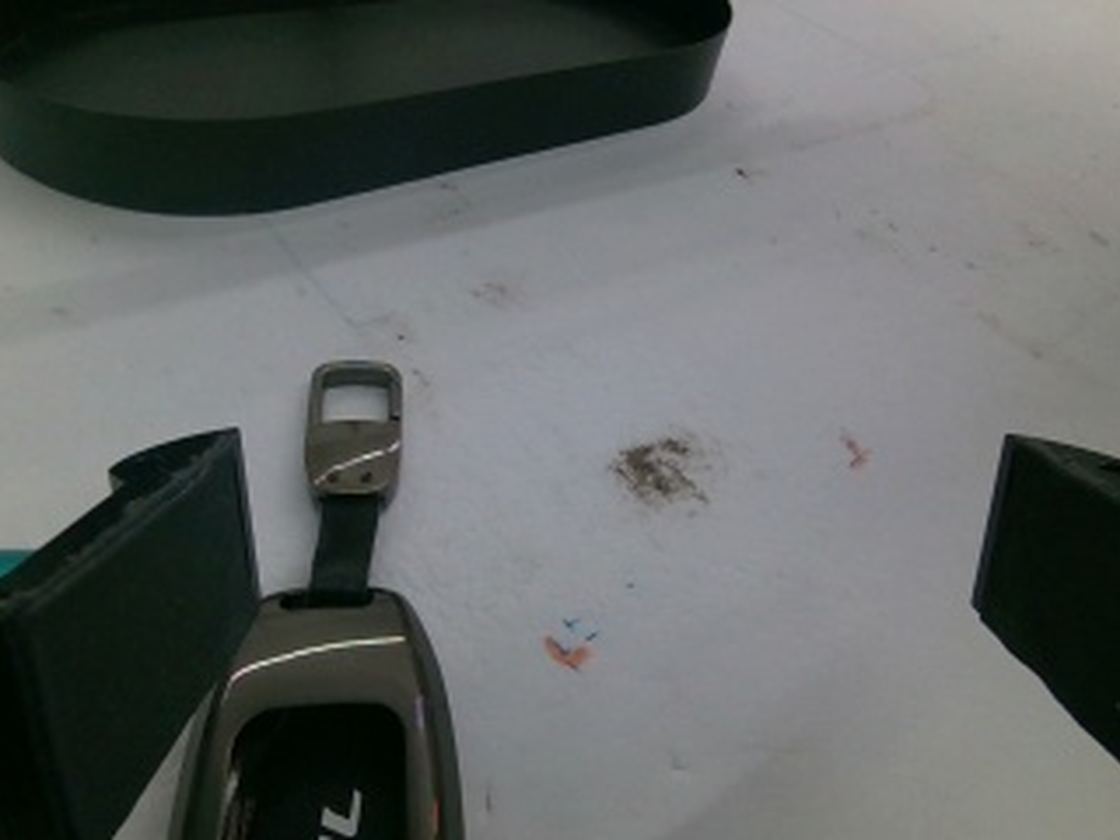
(1) Dragging the key fob to the right in the image: toward the centre or away from the centre?
Solution: toward the centre
(2) To slide the stain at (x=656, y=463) toward the key fob, which way do I push it, left or right, from the camera's view?
Solution: left
(3) If a flashlight at the metal clasp were aimed straight at the stain, which way across the photo would its beam point, right or left?
Solution: right
(4) A robot reported the stain as the less distant object compared with the key fob. Was that report accurate?
Solution: no
(5) Hooking the metal clasp and towing it rightward across the picture would take it which way, toward the centre or away from the centre?
Solution: toward the centre
